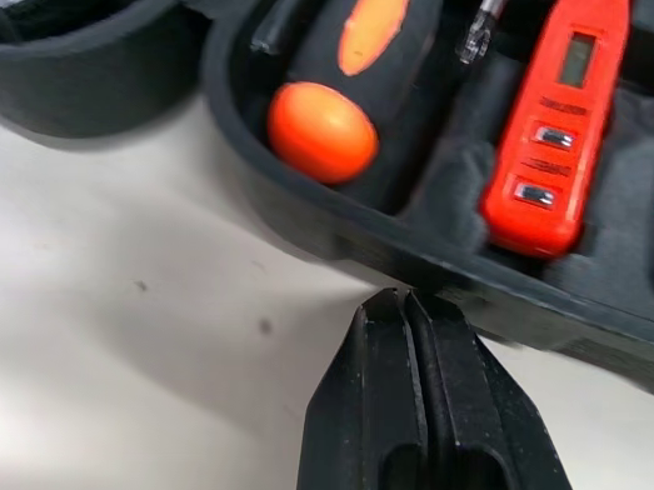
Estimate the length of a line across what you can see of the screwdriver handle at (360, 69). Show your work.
Physical size ≈ 2.3 cm
Opposite edges: (304, 42), (407, 93)
Size in pixels = √((407 − 304)² + (93 − 42)²) = 115 px
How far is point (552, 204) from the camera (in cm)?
8.6
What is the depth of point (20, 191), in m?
0.103
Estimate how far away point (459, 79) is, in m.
0.109
